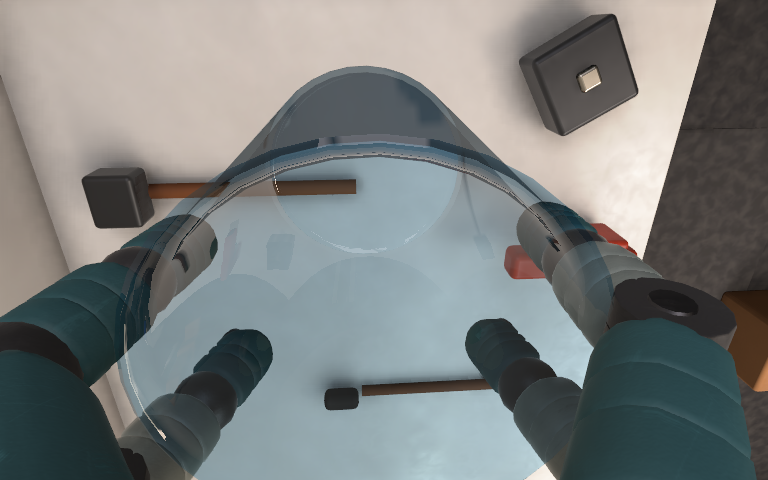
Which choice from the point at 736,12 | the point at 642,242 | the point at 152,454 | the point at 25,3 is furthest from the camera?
the point at 736,12

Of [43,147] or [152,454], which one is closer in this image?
[152,454]

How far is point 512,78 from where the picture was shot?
1.602ft

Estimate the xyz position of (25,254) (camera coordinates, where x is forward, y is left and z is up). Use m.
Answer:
(0.477, 0.389, -0.016)

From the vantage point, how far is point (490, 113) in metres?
0.503

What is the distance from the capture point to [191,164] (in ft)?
1.652

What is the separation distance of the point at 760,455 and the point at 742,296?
1.142 meters

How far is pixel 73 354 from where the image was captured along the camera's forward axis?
0.071 m

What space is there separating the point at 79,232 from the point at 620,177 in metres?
0.665

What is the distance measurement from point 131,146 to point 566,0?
1.623 ft

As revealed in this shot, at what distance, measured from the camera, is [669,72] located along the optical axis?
49.8 centimetres

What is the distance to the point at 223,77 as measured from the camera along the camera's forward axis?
18.37 inches

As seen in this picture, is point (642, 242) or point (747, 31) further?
point (747, 31)

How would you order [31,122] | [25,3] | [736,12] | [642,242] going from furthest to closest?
[736,12]
[642,242]
[31,122]
[25,3]

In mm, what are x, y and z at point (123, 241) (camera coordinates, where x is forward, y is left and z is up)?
(538, 319, -2)

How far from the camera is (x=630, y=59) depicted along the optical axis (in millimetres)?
489

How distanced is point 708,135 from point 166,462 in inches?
72.53

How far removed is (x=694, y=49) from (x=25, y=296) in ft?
2.565

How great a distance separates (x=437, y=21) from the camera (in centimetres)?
45.8

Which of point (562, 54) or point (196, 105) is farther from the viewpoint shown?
point (196, 105)

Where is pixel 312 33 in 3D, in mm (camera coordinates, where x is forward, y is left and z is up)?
(455, 74, 214)

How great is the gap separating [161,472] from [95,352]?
0.033m

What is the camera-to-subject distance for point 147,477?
0.087 metres
